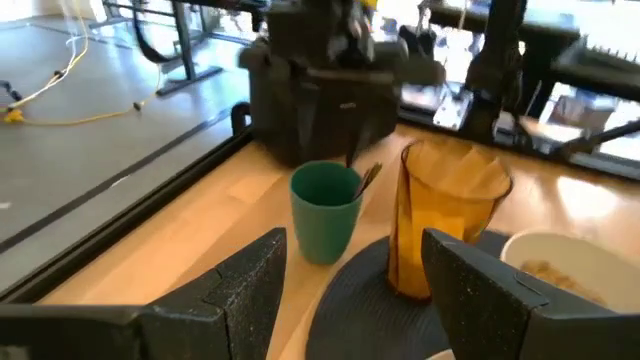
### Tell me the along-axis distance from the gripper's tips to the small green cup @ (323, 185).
242 mm

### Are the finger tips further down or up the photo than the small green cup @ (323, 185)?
Down

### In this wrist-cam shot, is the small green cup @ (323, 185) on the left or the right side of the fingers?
Left

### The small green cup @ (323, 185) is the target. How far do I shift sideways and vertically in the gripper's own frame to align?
Left by 11 mm; down by 70 mm

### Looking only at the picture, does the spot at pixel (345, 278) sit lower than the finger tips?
Yes

